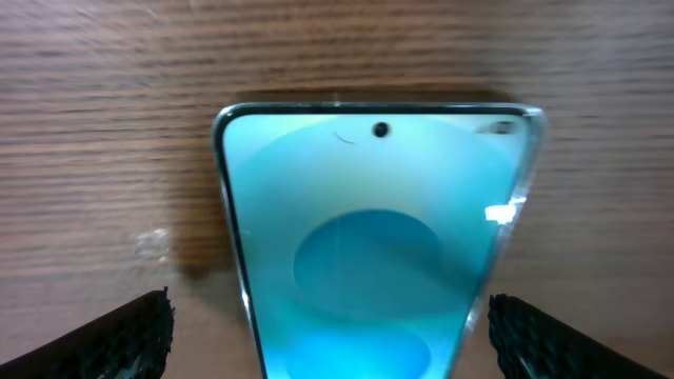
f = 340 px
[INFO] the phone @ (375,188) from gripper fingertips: 3.8 centimetres
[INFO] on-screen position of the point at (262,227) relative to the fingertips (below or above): above
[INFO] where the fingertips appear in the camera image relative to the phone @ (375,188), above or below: below
